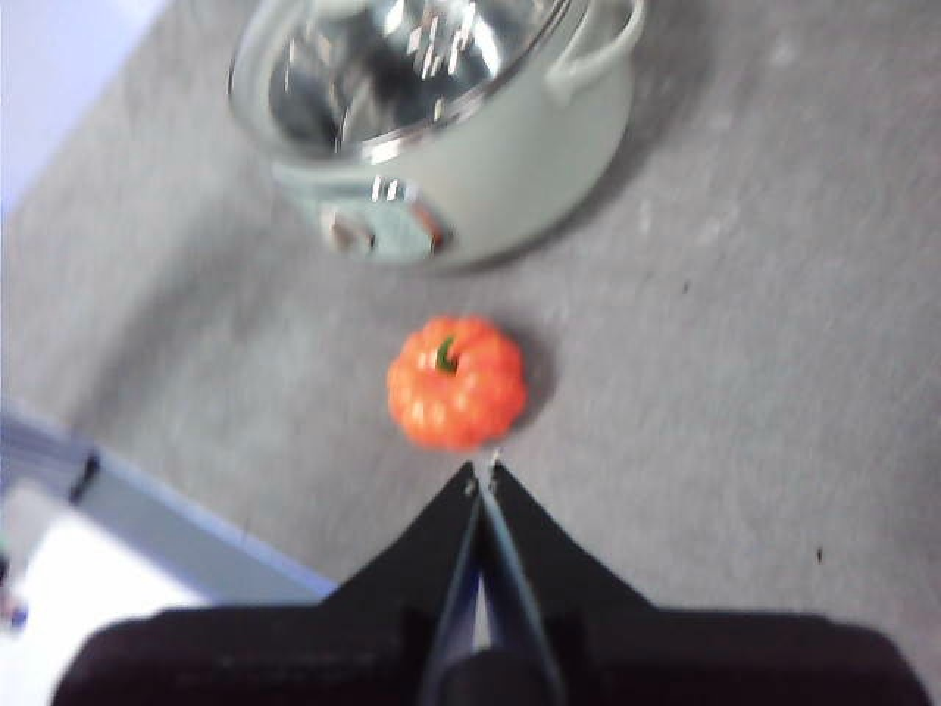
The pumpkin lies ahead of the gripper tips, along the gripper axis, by 229 mm.
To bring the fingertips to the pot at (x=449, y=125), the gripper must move 16 mm to the left, 57 mm up and 243 mm forward.
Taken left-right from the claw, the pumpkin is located 13 mm to the left.
